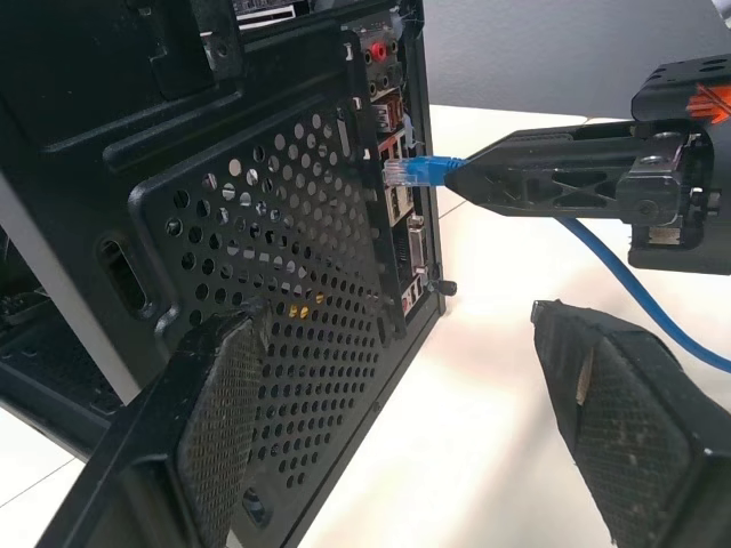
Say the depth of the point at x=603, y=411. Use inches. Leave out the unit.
2.9
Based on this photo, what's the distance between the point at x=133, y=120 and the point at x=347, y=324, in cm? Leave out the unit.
12.3
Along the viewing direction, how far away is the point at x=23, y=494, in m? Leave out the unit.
0.245
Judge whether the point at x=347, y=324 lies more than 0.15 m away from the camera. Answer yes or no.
Yes.
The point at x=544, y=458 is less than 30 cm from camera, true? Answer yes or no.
Yes.
